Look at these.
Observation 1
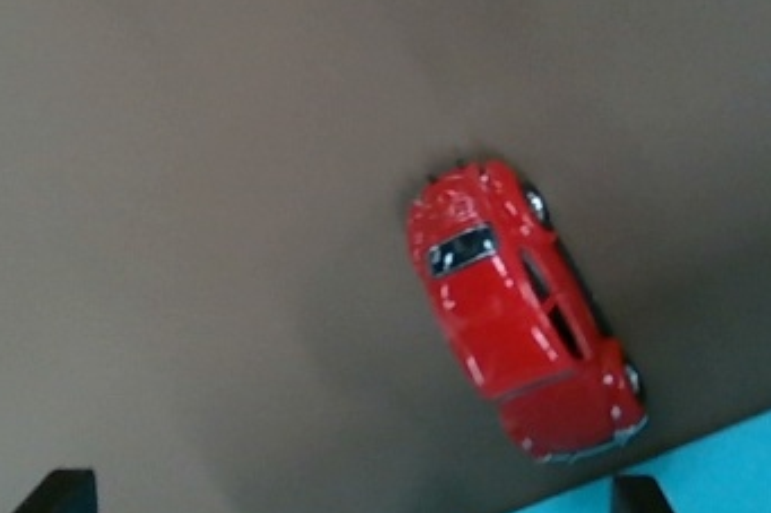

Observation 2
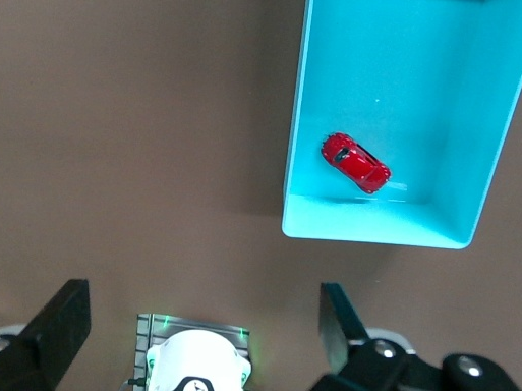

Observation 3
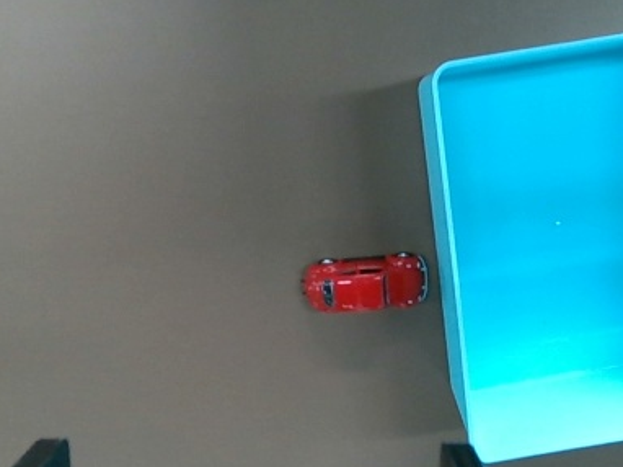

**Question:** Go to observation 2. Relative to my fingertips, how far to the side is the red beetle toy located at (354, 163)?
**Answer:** 6.9 inches to the right

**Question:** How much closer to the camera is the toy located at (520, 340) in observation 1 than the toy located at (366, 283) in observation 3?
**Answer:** 11.2 inches

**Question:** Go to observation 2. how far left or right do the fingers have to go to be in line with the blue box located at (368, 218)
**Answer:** 7.8 inches to the right

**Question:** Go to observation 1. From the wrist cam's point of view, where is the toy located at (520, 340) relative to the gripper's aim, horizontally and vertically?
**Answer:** 1.6 inches to the right / 0.1 inches up

